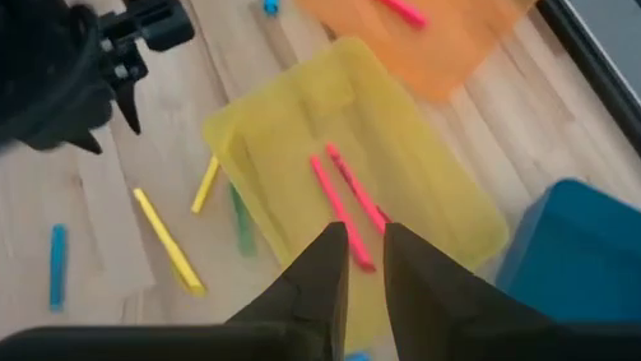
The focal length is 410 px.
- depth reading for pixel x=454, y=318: 6 cm
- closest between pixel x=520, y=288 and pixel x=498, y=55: pixel x=520, y=288
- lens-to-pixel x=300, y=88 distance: 45 cm
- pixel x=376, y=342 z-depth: 40 cm
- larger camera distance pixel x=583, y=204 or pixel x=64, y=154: pixel x=64, y=154
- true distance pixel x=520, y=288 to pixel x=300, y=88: 31 cm
